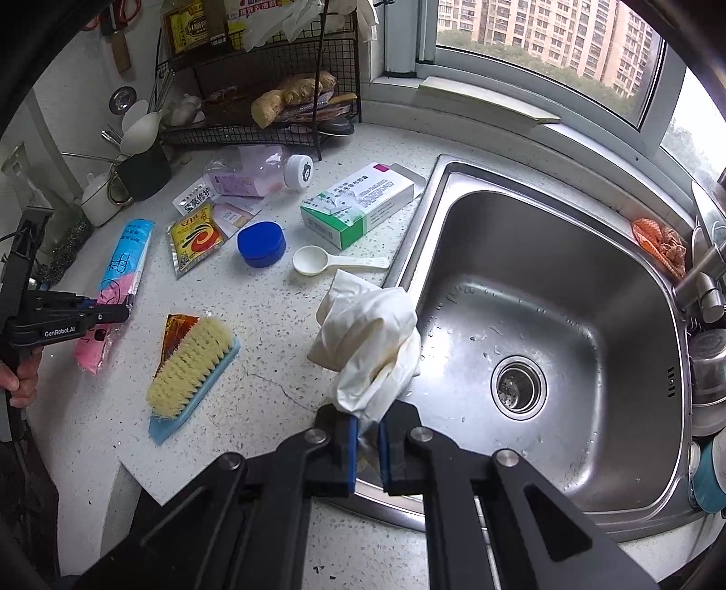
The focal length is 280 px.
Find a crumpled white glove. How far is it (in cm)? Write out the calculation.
Position in the image: (371, 341)
Edge pixels: (346, 413), (382, 288)
Size in pixels = sqrt((382 - 346)**2 + (413 - 288)**2) = 130 px
Physical size ~ 4.9 cm
Distance = focal length * physical size / size in pixels = 280 * 4.9 / 130 = 10.6 cm
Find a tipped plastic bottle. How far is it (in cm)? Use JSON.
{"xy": [254, 170], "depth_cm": 26.0}
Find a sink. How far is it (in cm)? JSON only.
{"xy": [568, 253], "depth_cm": 32.6}
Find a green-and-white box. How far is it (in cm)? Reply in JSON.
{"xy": [358, 204], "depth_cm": 24.4}
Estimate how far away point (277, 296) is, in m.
0.229
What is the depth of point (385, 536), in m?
0.135
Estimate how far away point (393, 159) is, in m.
0.334
